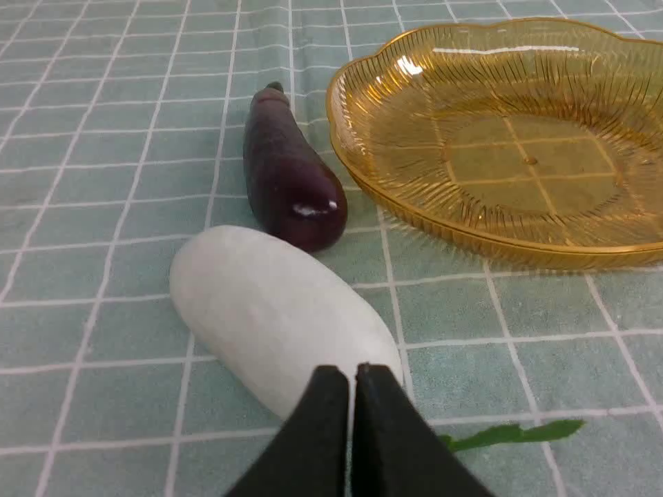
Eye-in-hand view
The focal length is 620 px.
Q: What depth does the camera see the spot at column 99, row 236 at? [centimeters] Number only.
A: 34.0
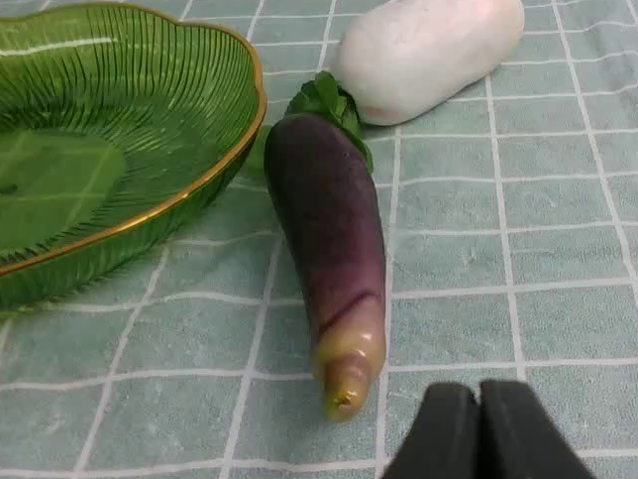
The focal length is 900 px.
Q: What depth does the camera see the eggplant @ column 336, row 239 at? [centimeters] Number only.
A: 33.0
